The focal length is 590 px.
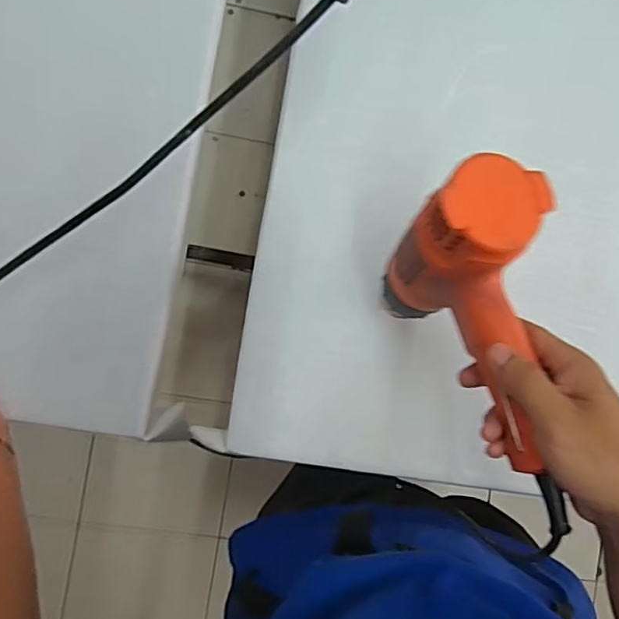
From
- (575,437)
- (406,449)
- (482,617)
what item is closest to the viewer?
(575,437)

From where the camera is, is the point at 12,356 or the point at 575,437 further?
the point at 12,356

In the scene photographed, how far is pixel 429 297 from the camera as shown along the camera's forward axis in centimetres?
39.8

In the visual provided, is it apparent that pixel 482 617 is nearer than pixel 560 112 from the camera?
Yes

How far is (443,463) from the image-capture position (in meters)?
0.528

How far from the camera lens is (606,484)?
0.909 ft

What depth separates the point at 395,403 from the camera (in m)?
0.552

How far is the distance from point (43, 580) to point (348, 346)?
47.81 inches

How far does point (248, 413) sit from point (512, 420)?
284 mm

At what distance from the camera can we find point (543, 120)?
55.2 cm

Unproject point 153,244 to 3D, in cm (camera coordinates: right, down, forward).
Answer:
(-13.0, -5.4, 55.3)

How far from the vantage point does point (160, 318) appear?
1.837 ft

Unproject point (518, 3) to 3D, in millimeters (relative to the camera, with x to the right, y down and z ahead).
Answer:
(205, -292, 555)

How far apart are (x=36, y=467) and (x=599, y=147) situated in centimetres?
131.3

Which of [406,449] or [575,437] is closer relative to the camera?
[575,437]

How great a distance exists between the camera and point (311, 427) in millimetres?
556

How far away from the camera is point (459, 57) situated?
55.8 centimetres

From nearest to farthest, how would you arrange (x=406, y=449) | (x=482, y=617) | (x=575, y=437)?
(x=575, y=437)
(x=482, y=617)
(x=406, y=449)

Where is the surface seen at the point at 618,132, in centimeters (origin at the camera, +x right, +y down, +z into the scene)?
(29.9, -16.9, 53.3)

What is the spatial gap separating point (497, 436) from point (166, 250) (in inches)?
13.58

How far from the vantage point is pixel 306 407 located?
1.830ft

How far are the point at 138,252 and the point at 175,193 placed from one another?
6.2 centimetres

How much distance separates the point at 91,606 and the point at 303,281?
4.062ft
